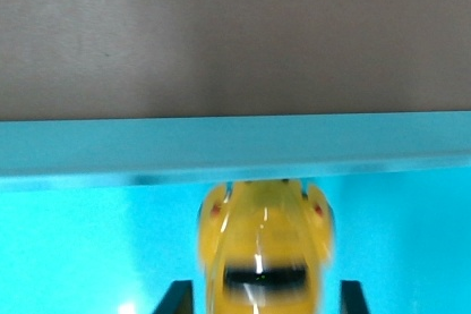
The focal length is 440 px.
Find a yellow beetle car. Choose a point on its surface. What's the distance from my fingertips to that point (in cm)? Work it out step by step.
Where the fingertips would meet: pixel (265, 302), depth ≈ 16.4 cm
Yellow beetle car: pixel (265, 230), depth ≈ 15.0 cm
Forward = object depth − fingertip depth = 15.0 − 16.4 = -1.4 cm
Right of the fingertips ≈ 0.1 cm
Down from the fingertips ≈ -3.0 cm
Straight-line distance = √(forward² + right² + down²) = √((-1.4)² + 0.1² + (-3.0)²) = 3.3 cm
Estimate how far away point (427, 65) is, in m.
0.235
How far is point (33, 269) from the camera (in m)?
0.212
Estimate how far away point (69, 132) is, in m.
0.169
